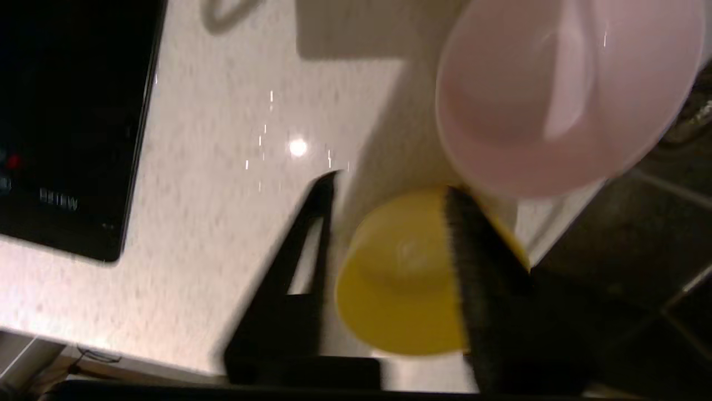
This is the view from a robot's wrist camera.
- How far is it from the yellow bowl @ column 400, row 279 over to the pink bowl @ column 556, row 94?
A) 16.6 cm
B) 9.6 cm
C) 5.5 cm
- A
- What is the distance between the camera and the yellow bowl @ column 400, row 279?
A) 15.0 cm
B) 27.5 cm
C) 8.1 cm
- B
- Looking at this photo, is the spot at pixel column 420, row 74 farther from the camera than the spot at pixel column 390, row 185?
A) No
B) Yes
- A
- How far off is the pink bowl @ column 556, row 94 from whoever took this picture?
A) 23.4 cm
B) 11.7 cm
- A
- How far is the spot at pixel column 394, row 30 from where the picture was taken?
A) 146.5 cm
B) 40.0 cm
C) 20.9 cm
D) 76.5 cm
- C
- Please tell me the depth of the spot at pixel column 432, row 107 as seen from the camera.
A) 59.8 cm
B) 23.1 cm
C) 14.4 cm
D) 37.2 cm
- B
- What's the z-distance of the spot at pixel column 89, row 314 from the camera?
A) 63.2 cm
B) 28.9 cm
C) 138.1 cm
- B
